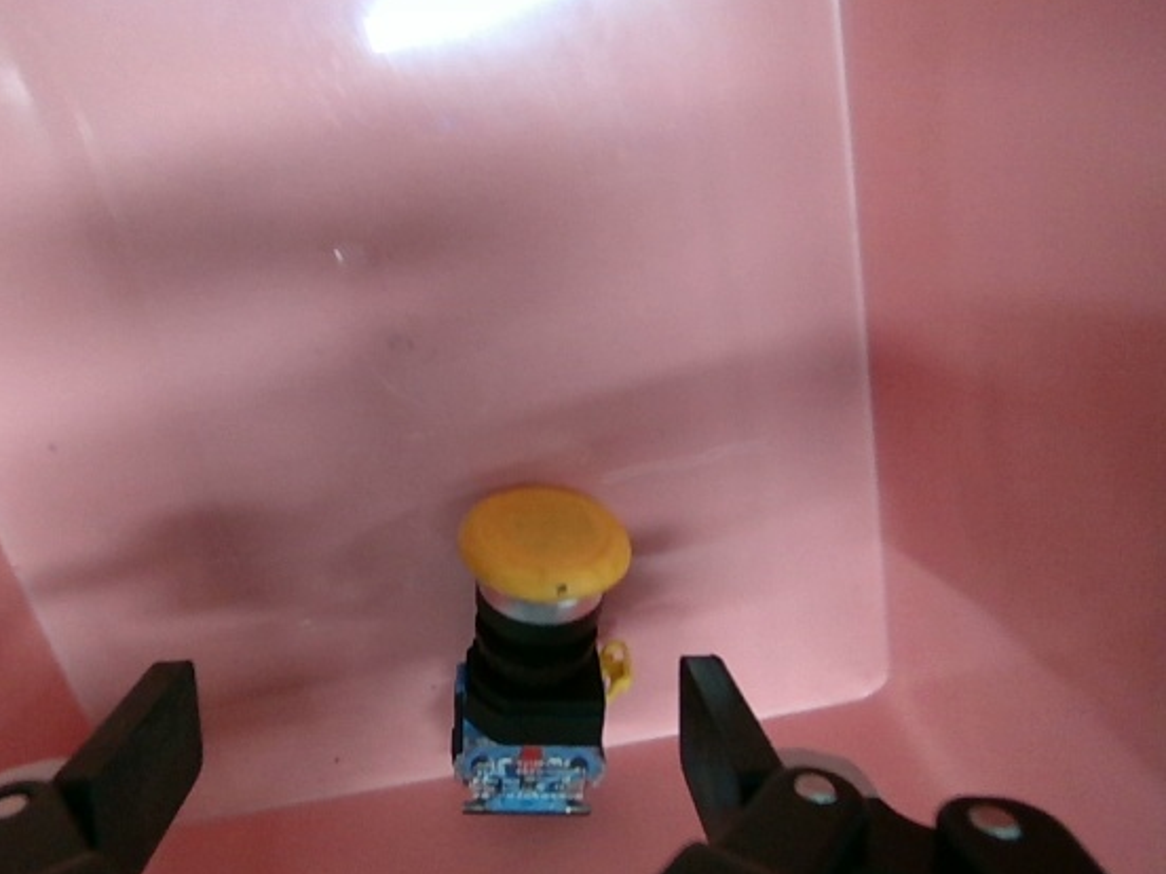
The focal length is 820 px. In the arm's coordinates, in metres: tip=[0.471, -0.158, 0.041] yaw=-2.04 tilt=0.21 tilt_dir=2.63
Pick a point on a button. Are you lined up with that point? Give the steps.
Button: pixel (537, 661)
Going straight down, the gripper lands at: (452, 546)
Offset right in the picture ≈ 0.020 m
Offset up in the picture ≈ -0.013 m
Picture right, in the arm's axes = (cos(yaw), sin(yaw)) = (cos(-2.04), sin(-2.04)) = (-0.452, -0.892)
Picture up, in the arm's axes = (-sin(yaw), cos(yaw)) = (0.892, -0.452)
Move = offset right × picture right + offset up × picture up = 0.020 × (-0.452, -0.892) + (-0.013) × (0.892, -0.452) = (-0.021, -0.012) m
Goal = tip + move = (0.471, -0.158) + (-0.021, -0.012) = (0.450, -0.170) m
Distance to move = √((-0.021)² + (-0.012)²) = 0.024 m
Lined up (within 0.02 m)? 0.024 ≥ 0.02, so no
